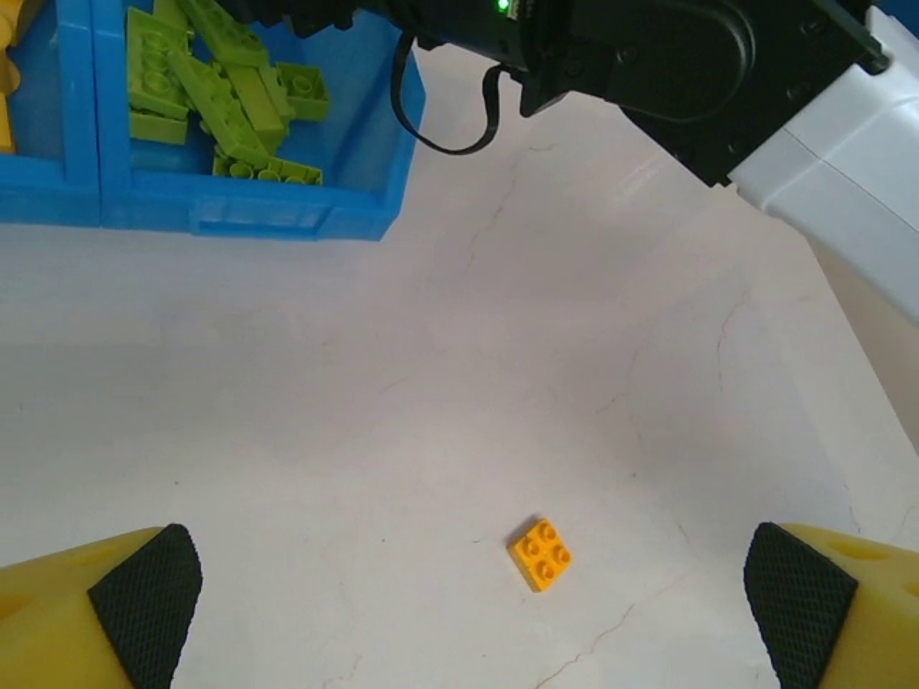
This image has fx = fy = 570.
**Question:** From the middle of the image, which direction, left or right, should a sideways sweep go so that it meets the blue bin seen at (158, 185) on its way to the border?
**Answer:** left

**Question:** If the robot turned its wrist camera as little as possible so that the blue bin seen at (158, 185) just slipped out of view, would it turn right or left?
**Answer:** right

